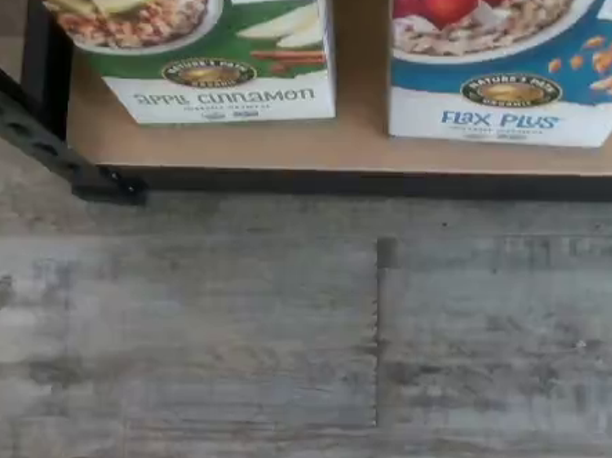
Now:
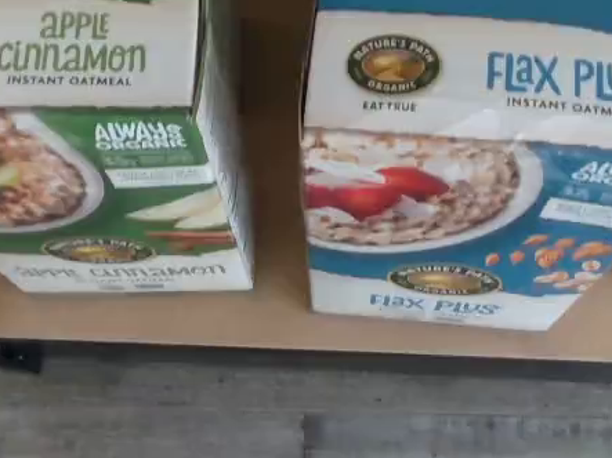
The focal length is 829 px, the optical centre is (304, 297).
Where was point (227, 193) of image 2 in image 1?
[323, 12]
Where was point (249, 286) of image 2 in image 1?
[332, 114]
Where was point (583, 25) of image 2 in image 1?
out of view
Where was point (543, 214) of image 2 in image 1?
[600, 15]
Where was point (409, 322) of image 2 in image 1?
[475, 143]
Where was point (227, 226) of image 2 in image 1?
[321, 45]
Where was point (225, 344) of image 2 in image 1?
[312, 167]
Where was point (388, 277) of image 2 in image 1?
[461, 91]
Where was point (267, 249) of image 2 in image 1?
[347, 81]
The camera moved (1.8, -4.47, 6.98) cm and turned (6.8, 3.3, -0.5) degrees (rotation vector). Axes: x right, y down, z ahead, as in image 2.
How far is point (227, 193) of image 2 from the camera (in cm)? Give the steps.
Same point in image 1: (323, 12)
Lens distortion: small
With the camera's turn undone = (323, 12) rotated by (-6.8, -3.3, 0.5) degrees = (277, 118)
Shift in y = 118 - 193 = -75 px
Pixels from centre = 118 - 297 = -179 px
Depth = (focal length * move down - pixels from centre * move ahead) / shift = (829 * (-4.47) - (-179) * 6.98) / (-75) = (-3705.63 - (-1249.42)) / (-75) = -2456.21 / (-75) = 32.7 cm
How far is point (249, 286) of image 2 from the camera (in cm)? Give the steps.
Same point in image 1: (332, 114)
Lens distortion: small
With the camera's turn undone = (332, 114) rotated by (-6.8, -3.3, 0.5) degrees = (285, 215)
Shift in y = 215 - 286 = -71 px
Pixels from centre = 215 - 297 = -82 px
Depth = (focal length * move down - pixels from centre * move ahead) / shift = (829 * (-4.47) - (-82) * 6.98) / (-71) = (-3705.63 - (-572.36)) / (-71) = -3133.27 / (-71) = 44.1 cm
